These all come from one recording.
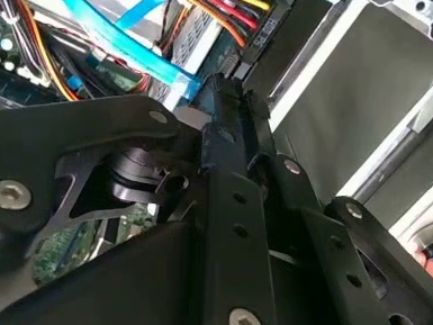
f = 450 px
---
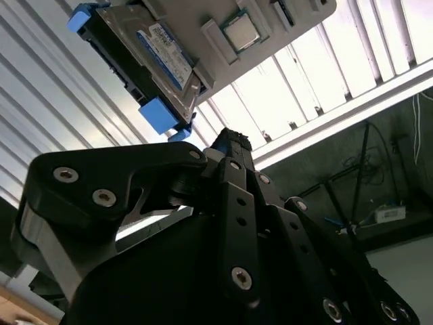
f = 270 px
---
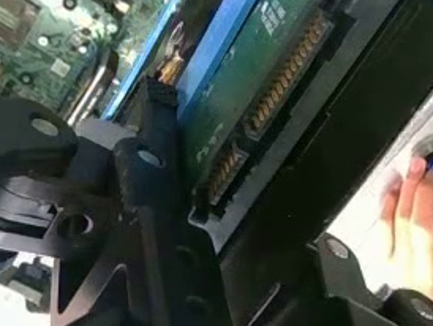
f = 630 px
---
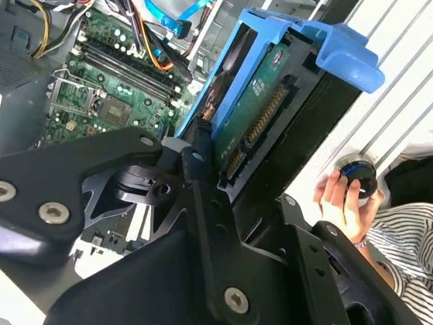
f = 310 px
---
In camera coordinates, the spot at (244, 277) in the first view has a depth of 3 in.
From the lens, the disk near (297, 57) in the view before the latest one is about 4 in away.
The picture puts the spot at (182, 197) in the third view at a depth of 5 in.
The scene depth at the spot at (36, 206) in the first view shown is 3 in.
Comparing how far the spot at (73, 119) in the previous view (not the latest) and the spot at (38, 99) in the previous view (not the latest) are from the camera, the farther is the spot at (38, 99) in the previous view (not the latest).
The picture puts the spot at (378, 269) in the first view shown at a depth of 4 in.
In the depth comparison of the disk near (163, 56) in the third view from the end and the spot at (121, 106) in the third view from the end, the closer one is the disk near (163, 56) in the third view from the end.
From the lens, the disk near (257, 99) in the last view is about 5 in away.
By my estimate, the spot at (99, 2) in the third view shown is 19 in from the camera.
